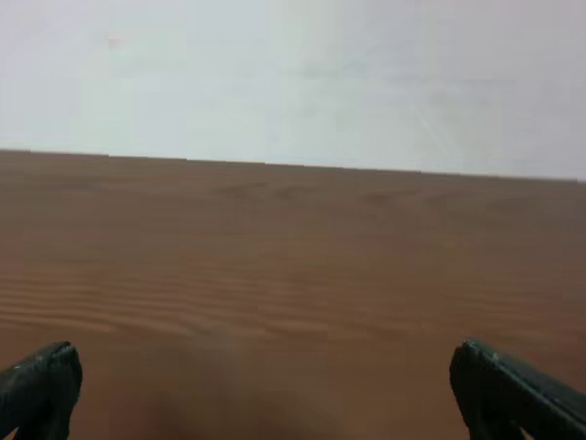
### Estimate, in the real 3D scene, the distance from the spot at pixel (3,111) to the spot at pixel (479,89). Roughly is fine.
68 cm.

### distance from camera to the spot at pixel (479,89)? Roughly is fine.
59 cm.

### how far away is the spot at pixel (109,323) from the camera in this shot
Roughly is fine.
31 cm.

